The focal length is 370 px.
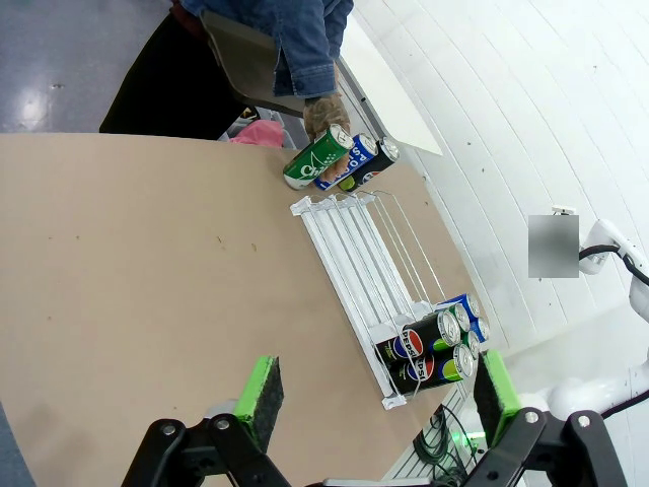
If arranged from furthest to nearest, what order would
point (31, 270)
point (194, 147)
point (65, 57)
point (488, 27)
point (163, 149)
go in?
point (488, 27), point (65, 57), point (194, 147), point (163, 149), point (31, 270)

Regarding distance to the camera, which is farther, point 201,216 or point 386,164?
point 386,164

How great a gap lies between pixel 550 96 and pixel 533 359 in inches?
56.72

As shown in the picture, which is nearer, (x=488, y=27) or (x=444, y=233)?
(x=444, y=233)

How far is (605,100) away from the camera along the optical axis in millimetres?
1341

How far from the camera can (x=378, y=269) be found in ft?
2.37

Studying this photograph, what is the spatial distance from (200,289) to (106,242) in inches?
4.93

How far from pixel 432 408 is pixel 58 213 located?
70.8 centimetres

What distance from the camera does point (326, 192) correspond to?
0.72 m

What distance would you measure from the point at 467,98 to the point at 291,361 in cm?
184.8

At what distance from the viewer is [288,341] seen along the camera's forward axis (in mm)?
487

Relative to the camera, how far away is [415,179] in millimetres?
1127

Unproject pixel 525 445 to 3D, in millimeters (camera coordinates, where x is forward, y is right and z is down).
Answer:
(78, 54, 53)

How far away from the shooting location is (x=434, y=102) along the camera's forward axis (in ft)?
6.37

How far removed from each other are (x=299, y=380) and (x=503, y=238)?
170.4cm

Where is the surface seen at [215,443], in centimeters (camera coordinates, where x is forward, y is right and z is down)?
(9.0, -3.0, 5.5)

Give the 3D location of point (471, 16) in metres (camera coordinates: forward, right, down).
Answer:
(1.676, 0.832, -1.307)

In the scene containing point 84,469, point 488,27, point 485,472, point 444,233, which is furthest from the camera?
point 488,27

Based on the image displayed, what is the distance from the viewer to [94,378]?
28.9cm

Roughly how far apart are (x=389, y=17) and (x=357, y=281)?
2.03 meters

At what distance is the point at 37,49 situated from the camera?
1231 millimetres

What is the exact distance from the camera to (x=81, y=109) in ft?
4.41

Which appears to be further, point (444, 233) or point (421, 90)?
point (421, 90)
